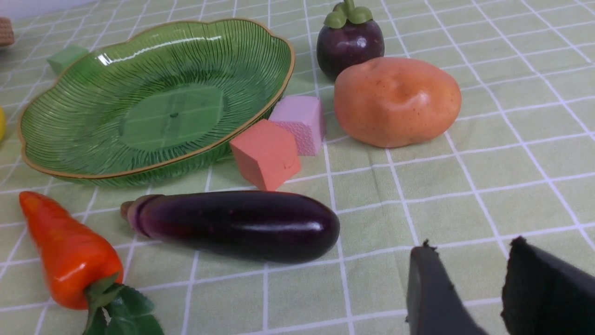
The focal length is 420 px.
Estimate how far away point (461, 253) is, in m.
0.252
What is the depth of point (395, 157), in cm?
32.1
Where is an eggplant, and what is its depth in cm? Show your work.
Location: (263, 226)
Endpoints: (227, 255), (232, 191)
Size in the image = √((232 − 227)² + (255 − 191)²) = 64 px
True size ≈ 4.0 cm
Depth = focal length × true size ÷ size in the image = 420 × 4.0 ÷ 64 = 26.2 cm
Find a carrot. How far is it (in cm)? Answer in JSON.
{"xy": [81, 263], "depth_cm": 24.7}
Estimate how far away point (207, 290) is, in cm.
26.3
